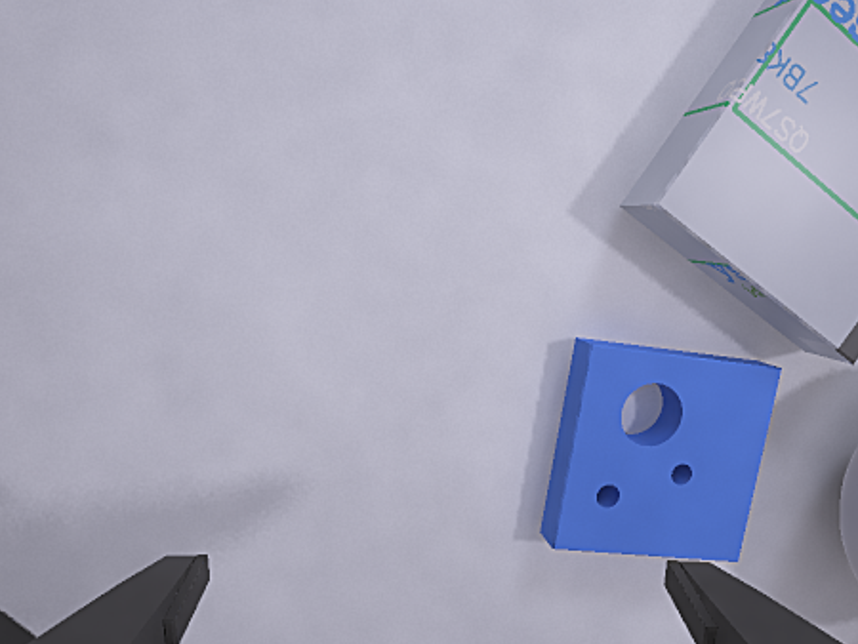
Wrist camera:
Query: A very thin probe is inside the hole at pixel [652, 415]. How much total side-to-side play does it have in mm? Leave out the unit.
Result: 20
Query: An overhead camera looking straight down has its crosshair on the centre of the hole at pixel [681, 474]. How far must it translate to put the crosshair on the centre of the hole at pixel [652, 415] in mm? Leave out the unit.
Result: 23
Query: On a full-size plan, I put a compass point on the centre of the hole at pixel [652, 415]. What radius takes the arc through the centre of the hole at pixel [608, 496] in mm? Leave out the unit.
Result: 29
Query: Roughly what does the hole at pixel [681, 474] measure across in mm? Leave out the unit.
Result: 7
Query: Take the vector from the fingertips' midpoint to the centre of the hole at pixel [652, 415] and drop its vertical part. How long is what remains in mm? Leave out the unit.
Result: 81
